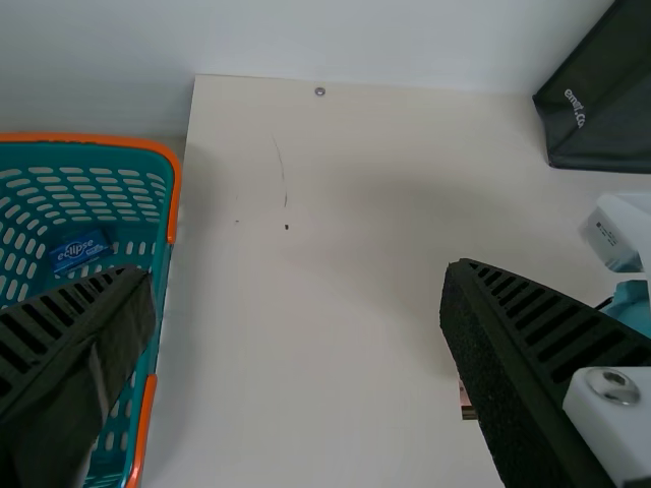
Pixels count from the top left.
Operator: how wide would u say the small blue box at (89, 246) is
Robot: I'd say 3.8 centimeters.
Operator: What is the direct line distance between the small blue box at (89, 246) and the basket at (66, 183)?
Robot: They're about 10.3 centimeters apart.
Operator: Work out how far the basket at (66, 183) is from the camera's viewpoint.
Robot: Maybe 49.2 centimeters.
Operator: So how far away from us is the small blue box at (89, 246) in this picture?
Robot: 55.6 centimeters, roughly.
